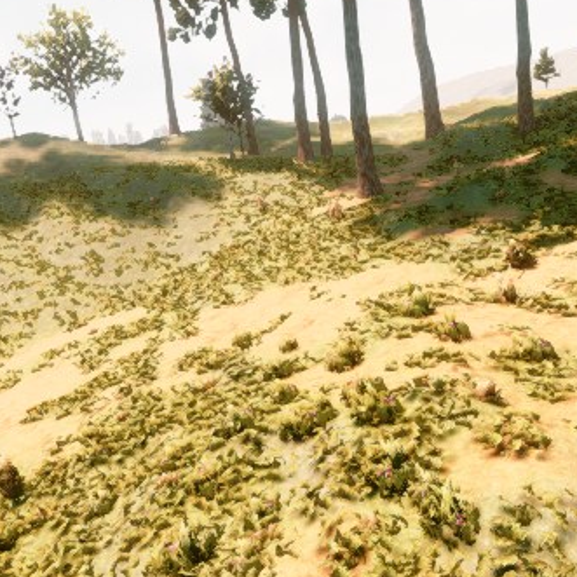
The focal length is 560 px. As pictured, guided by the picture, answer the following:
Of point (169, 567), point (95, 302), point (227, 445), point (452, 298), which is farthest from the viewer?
point (95, 302)

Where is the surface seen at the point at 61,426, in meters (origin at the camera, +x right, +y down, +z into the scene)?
(-5.42, 3.29, 12.57)

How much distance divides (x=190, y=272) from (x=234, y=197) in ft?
22.9

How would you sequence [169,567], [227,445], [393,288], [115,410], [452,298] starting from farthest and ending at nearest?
[393,288], [452,298], [115,410], [227,445], [169,567]

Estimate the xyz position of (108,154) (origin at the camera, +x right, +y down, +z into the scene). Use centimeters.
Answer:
(-1323, -964, 4047)

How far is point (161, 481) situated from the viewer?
9.17 meters

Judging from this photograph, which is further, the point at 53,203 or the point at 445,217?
the point at 53,203

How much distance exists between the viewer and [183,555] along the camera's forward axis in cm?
731

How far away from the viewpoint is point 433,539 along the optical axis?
6.29 m

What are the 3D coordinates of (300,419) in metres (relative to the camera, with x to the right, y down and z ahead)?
(0.17, 2.20, 9.19)

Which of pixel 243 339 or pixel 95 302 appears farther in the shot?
pixel 95 302

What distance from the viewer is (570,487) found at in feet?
20.6

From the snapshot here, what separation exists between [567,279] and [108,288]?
1785 cm

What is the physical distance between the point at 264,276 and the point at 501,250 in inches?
291

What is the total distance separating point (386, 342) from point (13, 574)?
26.1 ft

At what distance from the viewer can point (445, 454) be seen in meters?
7.42

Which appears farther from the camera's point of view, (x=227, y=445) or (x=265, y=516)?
(x=227, y=445)

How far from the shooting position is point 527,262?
1500 cm

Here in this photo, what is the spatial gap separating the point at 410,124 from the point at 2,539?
4535cm

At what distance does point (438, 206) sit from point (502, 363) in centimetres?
1246

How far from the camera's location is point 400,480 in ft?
22.9

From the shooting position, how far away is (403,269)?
16425 mm

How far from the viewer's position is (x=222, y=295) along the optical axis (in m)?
18.6
